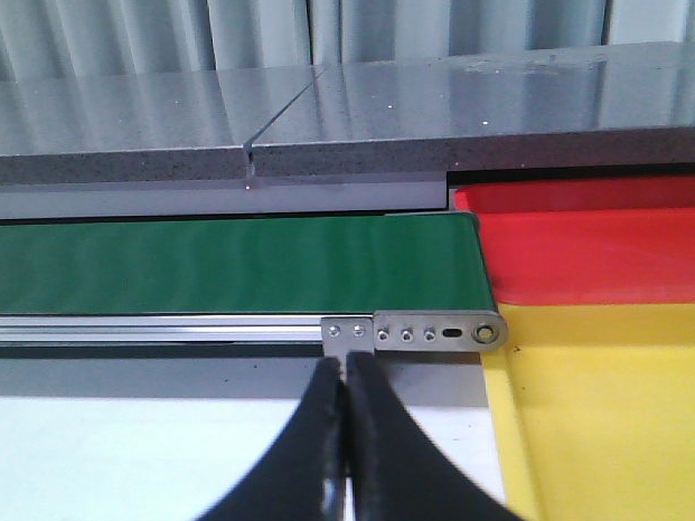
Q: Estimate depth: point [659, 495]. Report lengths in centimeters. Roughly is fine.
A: Around 29 centimeters
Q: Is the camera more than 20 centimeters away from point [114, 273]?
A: Yes
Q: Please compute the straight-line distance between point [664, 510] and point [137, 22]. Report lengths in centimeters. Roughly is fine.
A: Around 127 centimeters
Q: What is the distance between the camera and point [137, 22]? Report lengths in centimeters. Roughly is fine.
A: Around 119 centimeters
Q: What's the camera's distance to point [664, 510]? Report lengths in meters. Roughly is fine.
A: Around 0.29 meters
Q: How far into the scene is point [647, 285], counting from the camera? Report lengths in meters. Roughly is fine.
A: Around 0.47 meters
